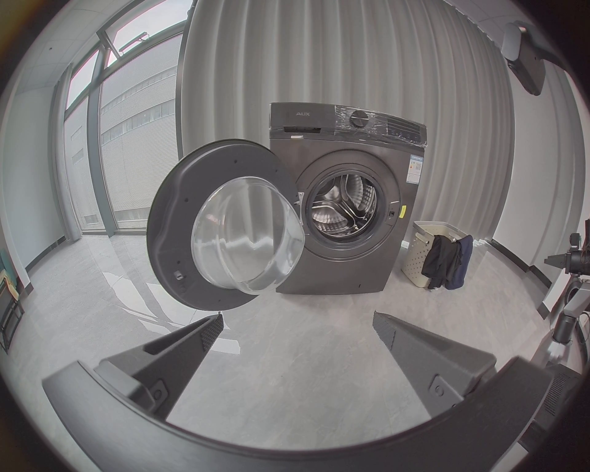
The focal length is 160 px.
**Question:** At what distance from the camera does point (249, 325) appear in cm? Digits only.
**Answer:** 64.3

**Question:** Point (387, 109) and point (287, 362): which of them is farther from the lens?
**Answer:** point (387, 109)

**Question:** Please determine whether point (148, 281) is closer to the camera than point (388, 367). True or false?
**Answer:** False.

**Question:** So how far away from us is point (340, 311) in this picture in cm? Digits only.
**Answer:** 72.3

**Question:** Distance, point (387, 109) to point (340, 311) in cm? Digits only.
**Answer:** 130.8

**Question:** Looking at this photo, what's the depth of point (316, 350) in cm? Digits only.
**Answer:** 55.0

